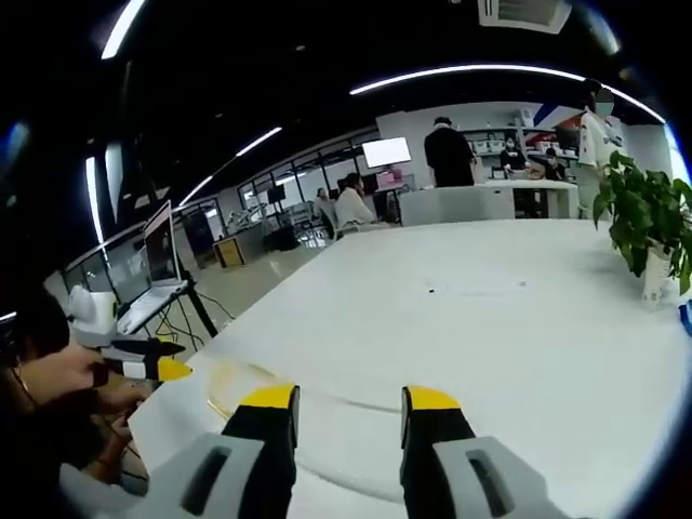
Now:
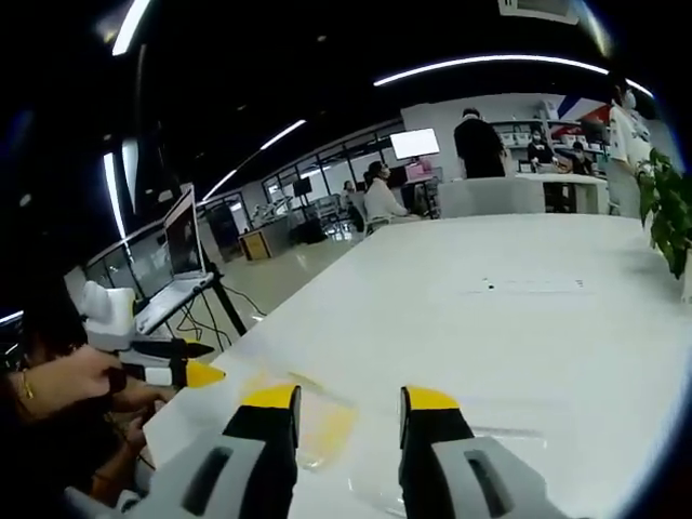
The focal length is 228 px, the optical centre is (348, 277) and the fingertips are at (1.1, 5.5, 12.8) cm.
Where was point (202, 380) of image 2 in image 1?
[172, 374]
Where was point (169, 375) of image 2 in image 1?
[143, 369]
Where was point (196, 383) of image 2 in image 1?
[166, 376]
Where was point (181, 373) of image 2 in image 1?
[153, 368]
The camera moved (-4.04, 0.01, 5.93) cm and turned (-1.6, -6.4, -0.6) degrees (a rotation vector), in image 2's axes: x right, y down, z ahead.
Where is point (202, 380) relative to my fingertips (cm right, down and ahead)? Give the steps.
In image 1: (172, 374)
Lens distortion: too large to triangulate
Estimated depth ≈ 19.9 cm
Right of the camera ≈ -16.3 cm
Down from the camera ≈ 11.5 cm
Offset = (right, down, depth) − fingertips = (-16.3, 11.5, 19.9) − (1.1, 5.5, 12.8) = (-17.4, 6.0, 7.1) cm
Is that point where the fingertips would close? no
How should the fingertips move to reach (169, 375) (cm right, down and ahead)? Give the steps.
In image 1: (143, 369)
Lens distortion: too large to triangulate
Estimated depth ≈ 17.2 cm
Right of the camera ≈ -19.2 cm
Down from the camera ≈ 10.6 cm
Offset = (right, down, depth) − fingertips = (-19.2, 10.6, 17.2) − (1.1, 5.5, 12.8) = (-20.3, 5.1, 4.4) cm
Is that point where the fingertips would close? no
